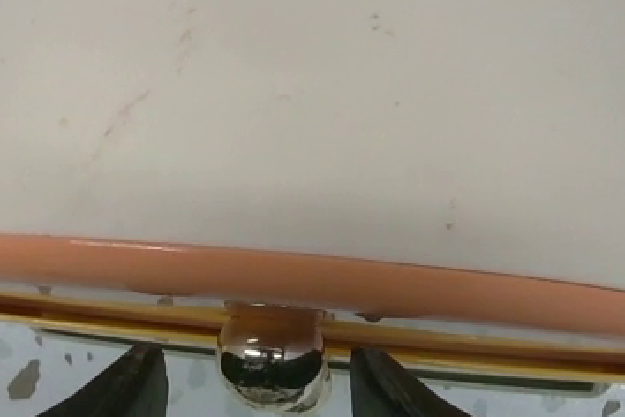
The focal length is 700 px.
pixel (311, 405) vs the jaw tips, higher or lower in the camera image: Lower.
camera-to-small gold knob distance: 6 inches.
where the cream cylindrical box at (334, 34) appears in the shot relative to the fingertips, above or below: Above.
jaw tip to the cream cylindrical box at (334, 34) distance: 3 inches.
